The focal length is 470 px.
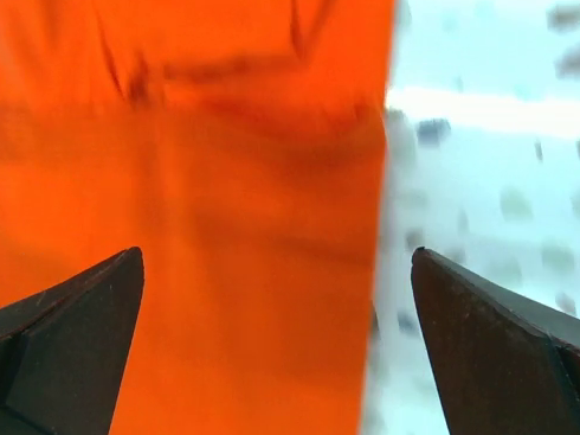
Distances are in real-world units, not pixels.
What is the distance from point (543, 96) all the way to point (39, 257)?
0.261 m

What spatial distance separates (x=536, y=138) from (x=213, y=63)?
0.148 m

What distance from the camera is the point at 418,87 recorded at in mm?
208

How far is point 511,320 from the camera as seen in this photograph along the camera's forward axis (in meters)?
0.089

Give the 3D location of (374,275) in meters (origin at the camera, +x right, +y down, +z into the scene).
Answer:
(0.040, 0.027, 0.223)

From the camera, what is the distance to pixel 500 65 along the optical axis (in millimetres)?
200

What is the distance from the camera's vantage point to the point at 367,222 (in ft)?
0.710

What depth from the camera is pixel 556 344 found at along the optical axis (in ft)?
0.246

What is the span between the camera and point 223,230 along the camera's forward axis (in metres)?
0.227

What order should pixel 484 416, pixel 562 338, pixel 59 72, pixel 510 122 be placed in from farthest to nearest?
pixel 59 72 → pixel 510 122 → pixel 484 416 → pixel 562 338

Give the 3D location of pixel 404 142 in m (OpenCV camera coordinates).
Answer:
(0.052, -0.034, 0.213)

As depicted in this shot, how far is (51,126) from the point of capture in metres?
0.232

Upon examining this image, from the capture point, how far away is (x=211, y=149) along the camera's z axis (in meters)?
0.219

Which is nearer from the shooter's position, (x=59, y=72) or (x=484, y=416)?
(x=484, y=416)

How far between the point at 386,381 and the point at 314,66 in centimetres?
15.5

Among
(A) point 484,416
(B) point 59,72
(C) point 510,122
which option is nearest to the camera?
(A) point 484,416

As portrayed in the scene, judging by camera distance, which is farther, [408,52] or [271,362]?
[271,362]

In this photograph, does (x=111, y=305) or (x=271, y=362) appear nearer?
(x=111, y=305)

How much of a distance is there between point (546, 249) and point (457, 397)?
125mm

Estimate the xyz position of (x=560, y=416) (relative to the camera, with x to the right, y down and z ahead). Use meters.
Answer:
(0.041, 0.030, 0.072)

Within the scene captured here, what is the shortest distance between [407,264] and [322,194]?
5.2 centimetres

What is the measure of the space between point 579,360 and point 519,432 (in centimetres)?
2.5

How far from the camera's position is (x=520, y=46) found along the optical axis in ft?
0.648
